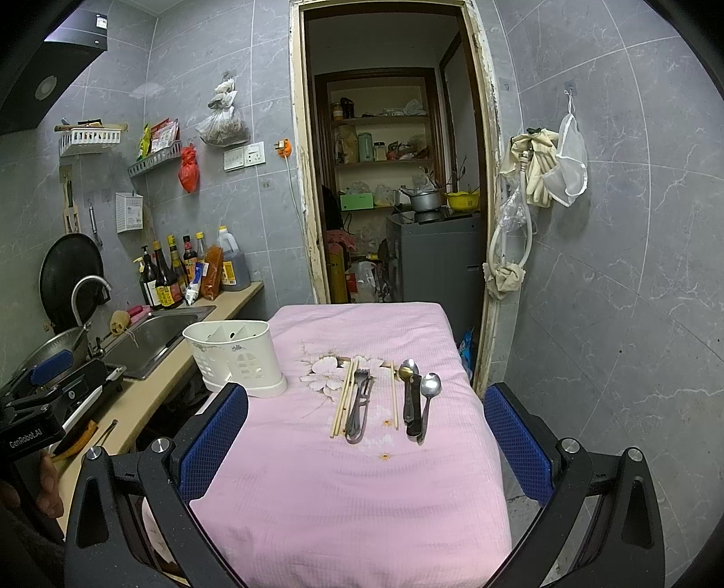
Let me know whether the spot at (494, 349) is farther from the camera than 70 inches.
No.

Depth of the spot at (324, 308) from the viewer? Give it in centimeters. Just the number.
77.3

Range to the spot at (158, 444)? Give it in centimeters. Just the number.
6.1

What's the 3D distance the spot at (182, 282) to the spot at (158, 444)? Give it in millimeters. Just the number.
1112

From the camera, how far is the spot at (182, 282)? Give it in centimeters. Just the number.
94.2

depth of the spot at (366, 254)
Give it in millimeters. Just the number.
2162

